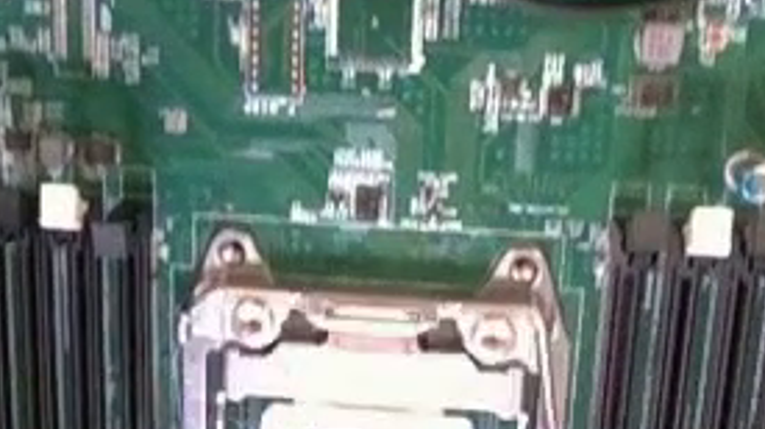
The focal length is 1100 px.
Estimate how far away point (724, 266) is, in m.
0.194
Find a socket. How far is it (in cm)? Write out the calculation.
Location: (371, 324)
Edges: (181, 397), (565, 409)
Span in pixels = √((565 − 181)² + (409 − 397)²) = 384 px
Physical span ≈ 7.7 cm
Distance from the camera = focal length × physical span / span in pixels = 1100 × 7.7 / 384 = 22.1 cm
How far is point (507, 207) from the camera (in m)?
0.210
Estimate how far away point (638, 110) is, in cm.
20.2
